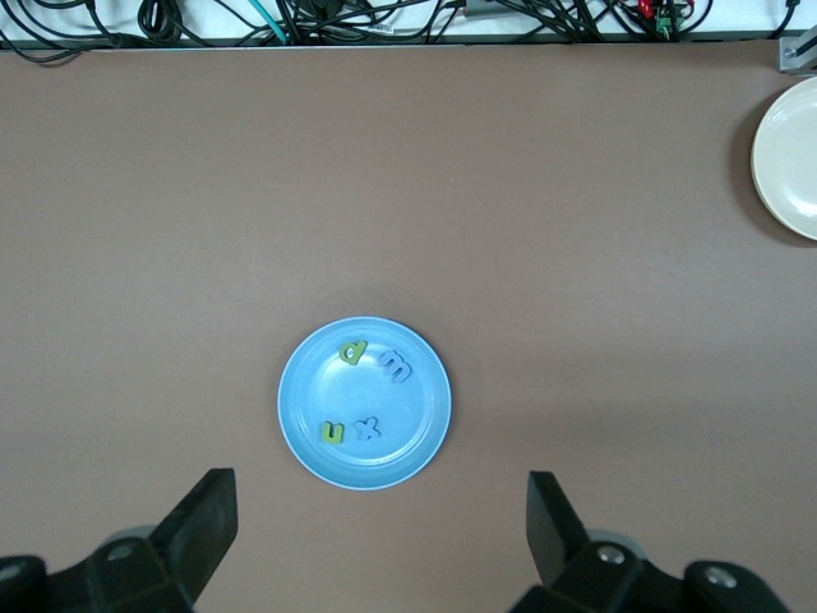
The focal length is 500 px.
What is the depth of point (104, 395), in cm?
59.5
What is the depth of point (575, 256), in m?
0.60
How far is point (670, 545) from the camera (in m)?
0.59
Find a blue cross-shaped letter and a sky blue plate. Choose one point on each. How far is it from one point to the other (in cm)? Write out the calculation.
Blue cross-shaped letter: at (367, 427), depth: about 58.5 cm
Sky blue plate: at (364, 392), depth: about 58.9 cm
Difference across the image: about 4.0 cm
Depth difference = 58.9 - 58.5 = 0.4 cm
Total distance = sqrt(difference across the image^2 + depth difference^2) = sqrt(4.0^2 + 0.4^2) = 4.0 cm
